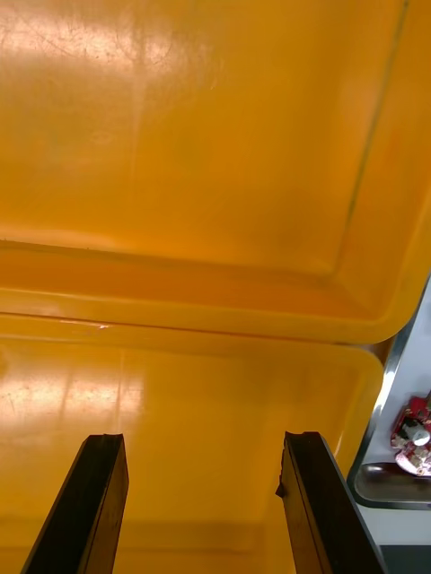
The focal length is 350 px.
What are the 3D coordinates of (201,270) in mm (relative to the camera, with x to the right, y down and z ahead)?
(-4, -5, 245)

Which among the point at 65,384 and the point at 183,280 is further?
the point at 65,384

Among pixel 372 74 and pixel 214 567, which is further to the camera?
pixel 214 567

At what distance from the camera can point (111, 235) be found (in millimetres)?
241

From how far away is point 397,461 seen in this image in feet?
1.038

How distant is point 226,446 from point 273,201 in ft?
0.705

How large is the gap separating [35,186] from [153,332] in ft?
0.407

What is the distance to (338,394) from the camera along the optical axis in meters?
0.237

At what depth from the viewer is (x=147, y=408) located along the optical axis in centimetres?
29.1

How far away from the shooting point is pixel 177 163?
0.749 ft

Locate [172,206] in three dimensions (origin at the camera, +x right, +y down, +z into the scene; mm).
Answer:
(-23, -48, 238)

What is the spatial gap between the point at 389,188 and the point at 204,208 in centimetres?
11.5

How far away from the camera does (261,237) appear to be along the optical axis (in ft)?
0.819

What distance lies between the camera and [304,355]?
0.208m

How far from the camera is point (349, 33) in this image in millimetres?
210

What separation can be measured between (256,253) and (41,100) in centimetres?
16.7

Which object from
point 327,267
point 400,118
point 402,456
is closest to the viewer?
point 400,118

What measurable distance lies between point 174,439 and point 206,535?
0.429ft

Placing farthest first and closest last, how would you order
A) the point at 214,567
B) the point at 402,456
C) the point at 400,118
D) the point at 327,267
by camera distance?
1. the point at 214,567
2. the point at 402,456
3. the point at 327,267
4. the point at 400,118

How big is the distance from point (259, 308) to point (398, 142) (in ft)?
0.423

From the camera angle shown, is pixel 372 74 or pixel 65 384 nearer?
pixel 372 74

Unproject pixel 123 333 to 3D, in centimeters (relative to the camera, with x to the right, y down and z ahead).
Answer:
(-4.6, 3.0, 19.6)

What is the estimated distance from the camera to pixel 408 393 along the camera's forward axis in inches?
12.00
